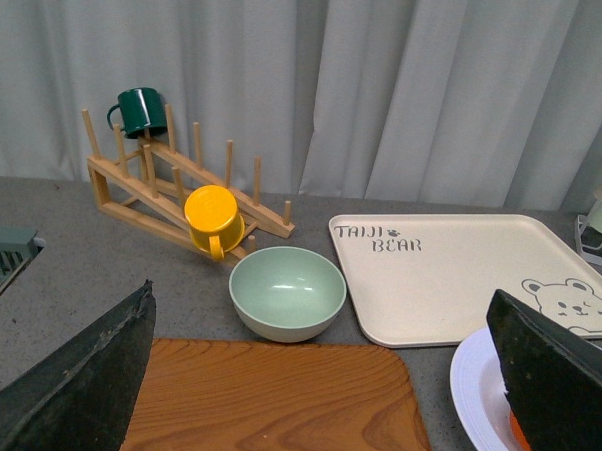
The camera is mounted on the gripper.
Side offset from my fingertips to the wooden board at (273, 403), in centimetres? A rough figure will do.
For the wooden board at (273, 403): 2 centimetres left.
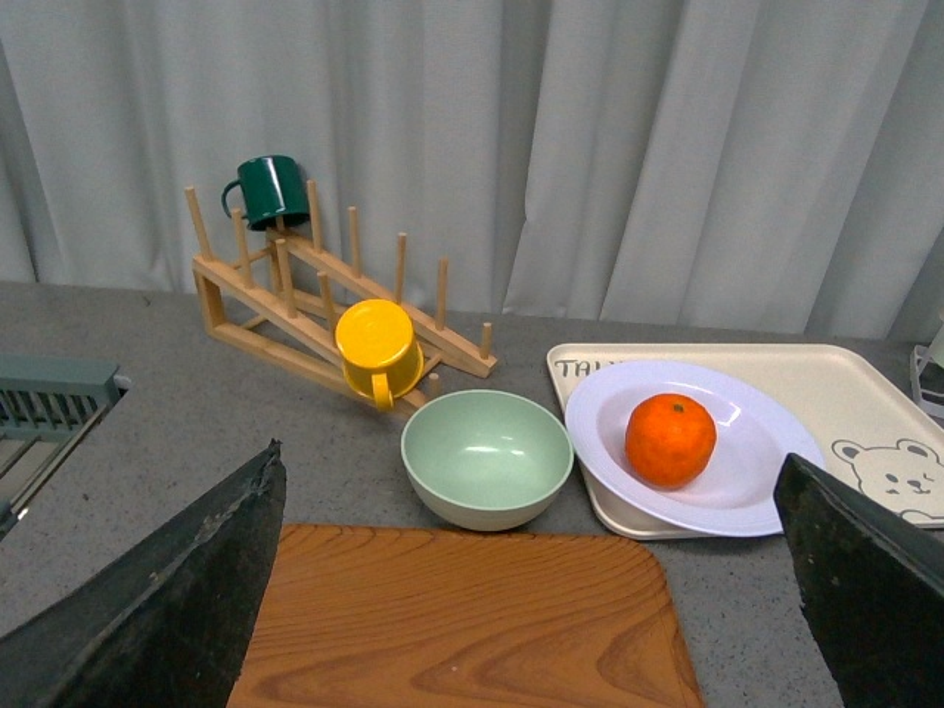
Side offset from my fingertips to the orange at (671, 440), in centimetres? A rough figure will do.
For the orange at (671, 440): 15 centimetres right.
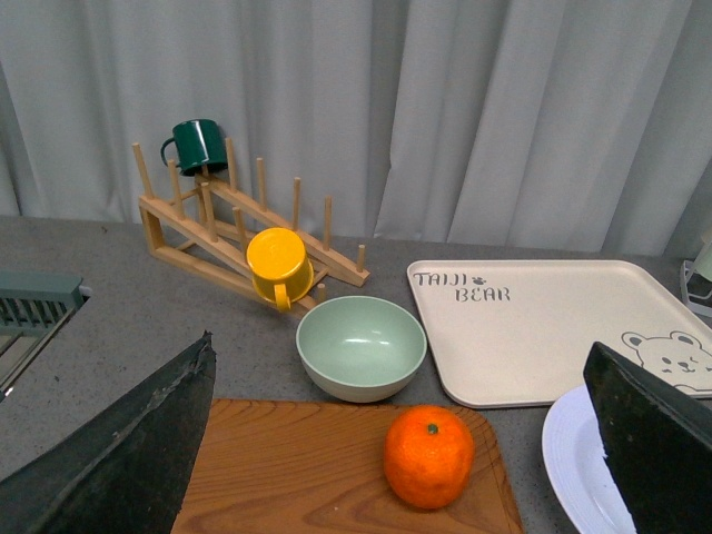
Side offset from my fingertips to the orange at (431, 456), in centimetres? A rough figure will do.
For the orange at (431, 456): 5 centimetres right.
